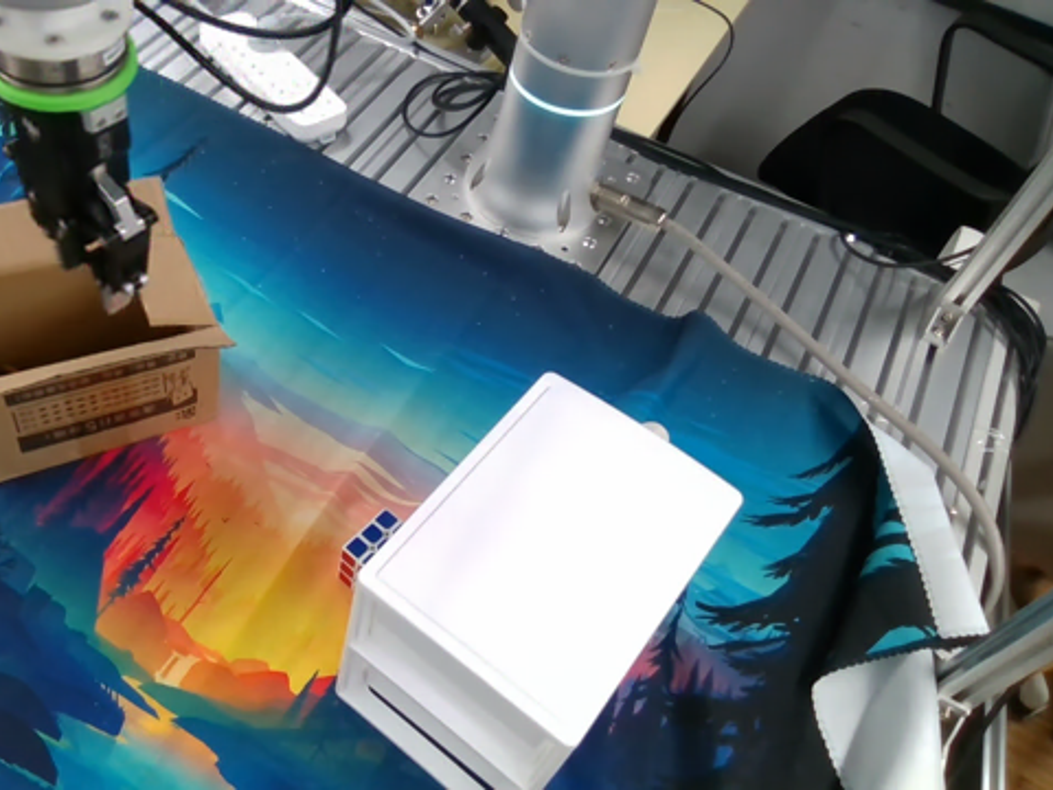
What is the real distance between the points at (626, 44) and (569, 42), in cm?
5.6
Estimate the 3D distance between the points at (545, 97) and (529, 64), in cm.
3.6
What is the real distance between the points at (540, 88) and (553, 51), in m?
0.045
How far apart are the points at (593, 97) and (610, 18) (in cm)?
8.9
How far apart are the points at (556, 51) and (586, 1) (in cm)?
6.0
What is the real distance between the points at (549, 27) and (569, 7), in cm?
3.0
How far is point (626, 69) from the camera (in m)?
0.993
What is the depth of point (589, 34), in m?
0.947
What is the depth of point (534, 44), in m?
0.989
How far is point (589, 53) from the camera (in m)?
0.962
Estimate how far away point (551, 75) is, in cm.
99.3
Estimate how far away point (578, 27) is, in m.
0.945
